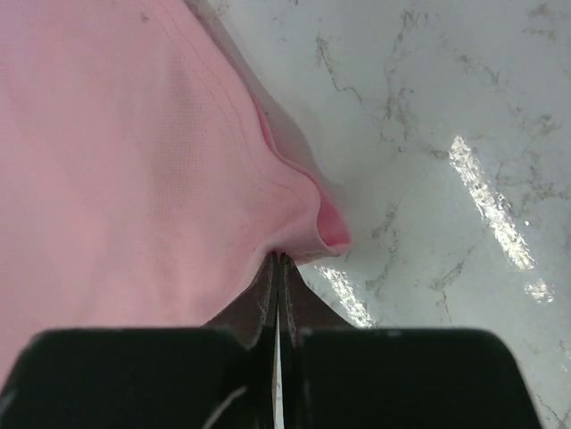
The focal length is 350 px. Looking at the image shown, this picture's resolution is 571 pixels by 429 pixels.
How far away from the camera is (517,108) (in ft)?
0.386

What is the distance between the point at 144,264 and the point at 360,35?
0.506ft

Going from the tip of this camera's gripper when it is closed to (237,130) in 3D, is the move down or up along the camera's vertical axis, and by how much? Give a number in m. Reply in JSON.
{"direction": "up", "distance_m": 0.058}

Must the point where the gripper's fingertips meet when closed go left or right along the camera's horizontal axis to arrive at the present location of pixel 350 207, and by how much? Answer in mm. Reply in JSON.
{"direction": "right", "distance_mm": 30}

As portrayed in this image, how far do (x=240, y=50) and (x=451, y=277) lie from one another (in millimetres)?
127

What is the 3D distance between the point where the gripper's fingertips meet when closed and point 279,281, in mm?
35

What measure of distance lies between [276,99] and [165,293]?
0.395 ft

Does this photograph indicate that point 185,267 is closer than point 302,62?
No

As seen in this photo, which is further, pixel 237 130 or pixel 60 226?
pixel 60 226

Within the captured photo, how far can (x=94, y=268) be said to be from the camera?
0.206 metres

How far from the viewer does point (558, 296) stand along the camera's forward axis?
131 mm

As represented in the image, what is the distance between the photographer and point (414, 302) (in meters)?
0.150

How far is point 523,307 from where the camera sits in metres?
0.136

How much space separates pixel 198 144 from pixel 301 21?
6.8 centimetres

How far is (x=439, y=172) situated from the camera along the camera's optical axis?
0.132 metres

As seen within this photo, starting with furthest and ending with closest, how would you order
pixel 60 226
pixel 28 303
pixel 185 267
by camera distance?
1. pixel 28 303
2. pixel 60 226
3. pixel 185 267

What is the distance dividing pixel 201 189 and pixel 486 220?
0.122 m

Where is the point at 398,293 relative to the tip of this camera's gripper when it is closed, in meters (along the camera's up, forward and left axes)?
(-0.013, 0.002, -0.052)

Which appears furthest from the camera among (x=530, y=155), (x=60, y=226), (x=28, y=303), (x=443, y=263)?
(x=28, y=303)

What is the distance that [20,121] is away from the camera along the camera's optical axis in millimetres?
190

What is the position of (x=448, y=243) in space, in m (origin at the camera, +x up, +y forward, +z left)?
(-0.011, 0.138, -0.065)

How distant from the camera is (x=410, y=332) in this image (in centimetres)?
3.4

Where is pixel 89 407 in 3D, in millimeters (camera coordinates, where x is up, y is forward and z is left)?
(-17, 30, 17)

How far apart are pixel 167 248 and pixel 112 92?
0.081m

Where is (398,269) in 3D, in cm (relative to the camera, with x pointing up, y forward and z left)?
(-2.3, 14.8, -4.9)

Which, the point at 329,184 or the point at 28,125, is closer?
the point at 329,184

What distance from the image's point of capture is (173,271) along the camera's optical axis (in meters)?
0.186
